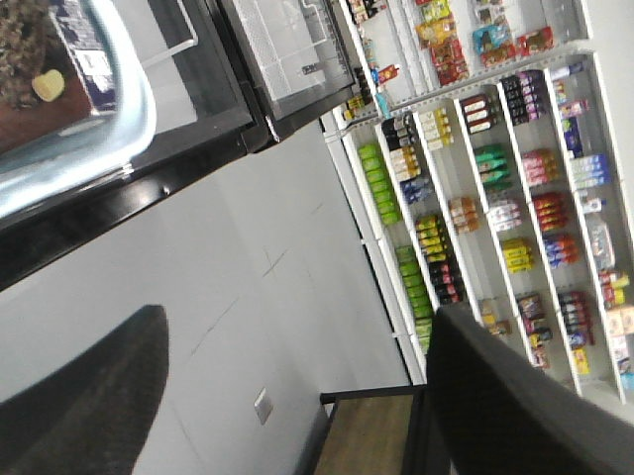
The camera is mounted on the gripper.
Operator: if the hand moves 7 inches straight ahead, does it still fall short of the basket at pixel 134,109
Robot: Yes
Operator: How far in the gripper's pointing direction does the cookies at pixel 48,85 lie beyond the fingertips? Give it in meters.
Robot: 0.219 meters
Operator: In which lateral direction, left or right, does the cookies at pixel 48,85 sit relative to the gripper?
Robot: Left
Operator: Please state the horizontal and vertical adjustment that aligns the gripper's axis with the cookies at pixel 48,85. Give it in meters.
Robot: 0.157 meters left / 0.035 meters up
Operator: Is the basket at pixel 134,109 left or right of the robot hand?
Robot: Left
